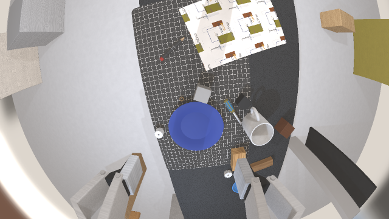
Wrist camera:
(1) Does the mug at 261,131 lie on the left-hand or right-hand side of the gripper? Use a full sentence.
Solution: To bring the tool in line with the mug at 261,131, nudge it right.
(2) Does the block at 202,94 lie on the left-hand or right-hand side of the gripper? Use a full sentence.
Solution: To bring the tool in line with the block at 202,94, nudge it right.
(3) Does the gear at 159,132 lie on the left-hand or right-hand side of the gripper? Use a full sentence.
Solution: To bring the tool in line with the gear at 159,132, nudge it left.
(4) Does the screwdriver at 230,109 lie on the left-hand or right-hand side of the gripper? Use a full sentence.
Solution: To bring the tool in line with the screwdriver at 230,109, nudge it right.
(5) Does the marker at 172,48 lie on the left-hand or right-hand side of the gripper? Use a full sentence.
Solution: To bring the tool in line with the marker at 172,48, nudge it left.
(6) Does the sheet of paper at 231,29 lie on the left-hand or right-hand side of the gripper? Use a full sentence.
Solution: To bring the tool in line with the sheet of paper at 231,29, nudge it right.
